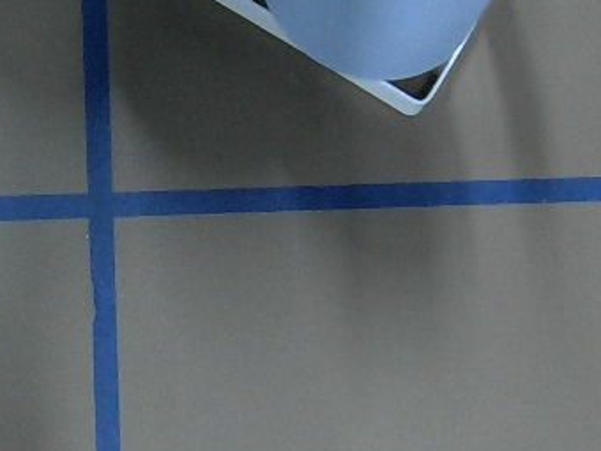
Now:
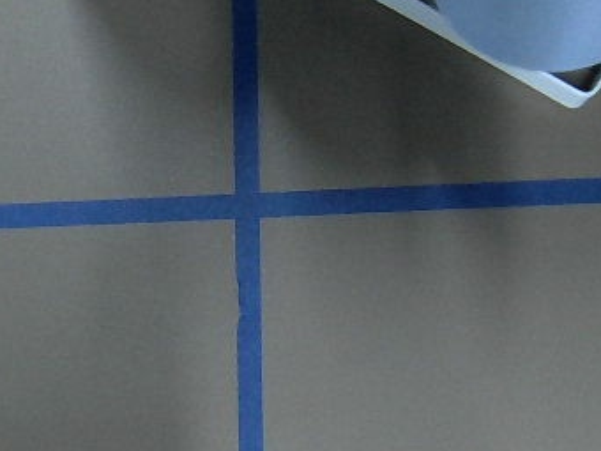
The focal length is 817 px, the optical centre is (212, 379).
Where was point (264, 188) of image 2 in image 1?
[117, 187]
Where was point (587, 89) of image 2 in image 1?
[422, 97]
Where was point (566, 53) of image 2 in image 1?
[394, 58]
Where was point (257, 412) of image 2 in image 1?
[114, 411]
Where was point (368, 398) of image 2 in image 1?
[222, 395]
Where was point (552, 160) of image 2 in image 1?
[392, 164]
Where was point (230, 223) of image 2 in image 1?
[84, 222]
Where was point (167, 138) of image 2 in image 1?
[18, 137]
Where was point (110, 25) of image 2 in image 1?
out of view
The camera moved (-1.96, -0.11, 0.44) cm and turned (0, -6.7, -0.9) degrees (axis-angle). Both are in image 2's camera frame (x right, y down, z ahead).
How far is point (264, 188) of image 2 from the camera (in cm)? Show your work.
In image 1: (117, 187)
Lens distortion: small
With the camera's turn undone = (117, 187) rotated by (0, 6.7, 0.9) degrees = (216, 188)
Shift in x = 216 − 264 = -48 px
Pixels from centre = 216 − 212 = 4 px
Depth = (focal length × move right − pixels from centre × move ahead) ÷ shift = (817 × (-1.96) − 4 × 0.44) ÷ (-48) = (-1601.32 − 1.76) ÷ (-48) = -1603.08 ÷ (-48) = 33.4 cm
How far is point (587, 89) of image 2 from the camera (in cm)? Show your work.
In image 1: (422, 97)
Lens distortion: small
With the camera's turn undone = (422, 97) rotated by (0, 6.7, 0.9) degrees = (532, 90)
Shift in x = 532 − 587 = -55 px
Pixels from centre = 532 − 212 = 320 px
Depth = (focal length × move right − pixels from centre × move ahead) ÷ shift = (817 × (-1.96) − 320 × 0.44) ÷ (-55) = (-1601.32 − 140.8) ÷ (-55) = -1742.12 ÷ (-55) = 31.7 cm
